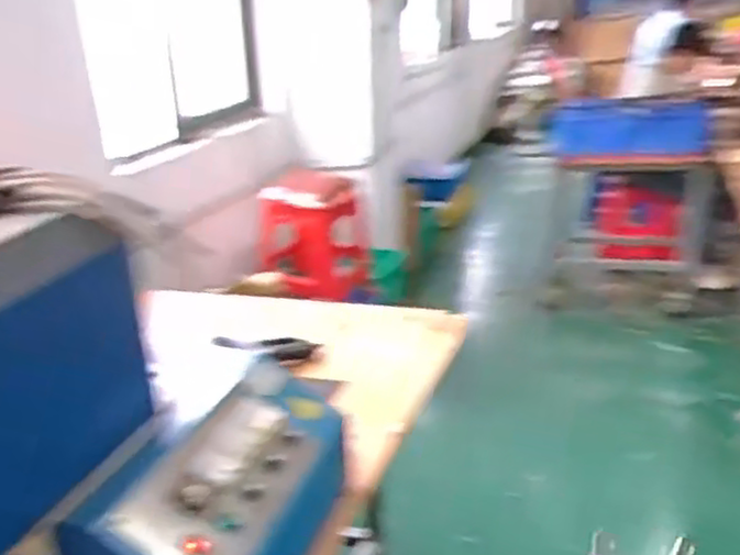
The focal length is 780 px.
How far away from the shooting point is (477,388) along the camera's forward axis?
2884 millimetres

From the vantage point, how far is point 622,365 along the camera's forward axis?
111.86 inches

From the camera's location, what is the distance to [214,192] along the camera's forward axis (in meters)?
2.90

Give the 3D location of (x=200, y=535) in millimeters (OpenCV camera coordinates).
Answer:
(-204, 314, 889)

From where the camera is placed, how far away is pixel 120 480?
2.971 ft

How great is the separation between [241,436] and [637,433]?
2.06m

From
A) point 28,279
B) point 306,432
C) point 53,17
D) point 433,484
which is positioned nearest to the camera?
point 28,279

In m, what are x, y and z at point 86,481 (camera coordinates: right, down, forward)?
(-0.351, 0.253, 0.896)

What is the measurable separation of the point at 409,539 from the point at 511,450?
476mm

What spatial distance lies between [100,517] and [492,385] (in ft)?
7.06

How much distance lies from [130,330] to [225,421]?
0.617 feet

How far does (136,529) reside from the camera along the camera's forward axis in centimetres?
85.0

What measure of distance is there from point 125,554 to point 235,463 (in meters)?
0.23

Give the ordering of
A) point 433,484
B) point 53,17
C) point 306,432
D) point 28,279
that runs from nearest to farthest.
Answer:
point 28,279
point 306,432
point 53,17
point 433,484

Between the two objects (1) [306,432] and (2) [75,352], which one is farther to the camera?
(1) [306,432]

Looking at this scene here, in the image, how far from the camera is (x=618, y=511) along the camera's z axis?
2.65 m

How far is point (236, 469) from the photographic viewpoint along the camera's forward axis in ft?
3.28

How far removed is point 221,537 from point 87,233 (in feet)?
1.32

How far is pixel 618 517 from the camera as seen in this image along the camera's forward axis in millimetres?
2655

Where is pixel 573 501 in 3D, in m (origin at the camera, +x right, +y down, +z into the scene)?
(0.653, 0.751, 2.642)

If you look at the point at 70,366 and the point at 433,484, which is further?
the point at 433,484

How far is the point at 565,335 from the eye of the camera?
9.416ft

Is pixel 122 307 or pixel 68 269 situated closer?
pixel 68 269
